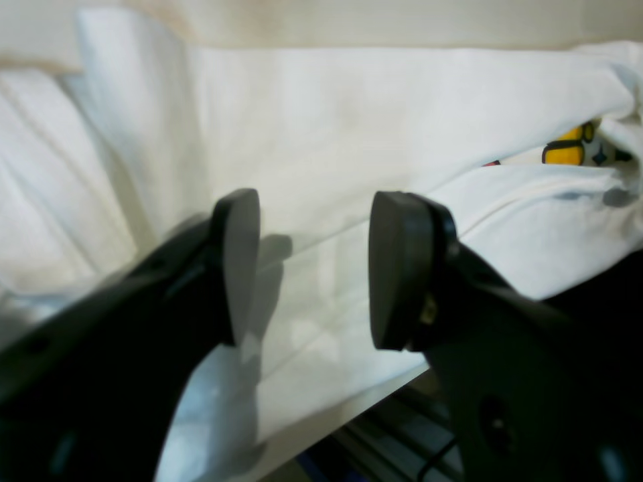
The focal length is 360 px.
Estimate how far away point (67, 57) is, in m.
0.128
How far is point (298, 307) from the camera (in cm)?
19.0
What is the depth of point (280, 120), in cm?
16.7
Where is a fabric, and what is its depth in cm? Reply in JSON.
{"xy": [321, 126], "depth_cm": 18.0}
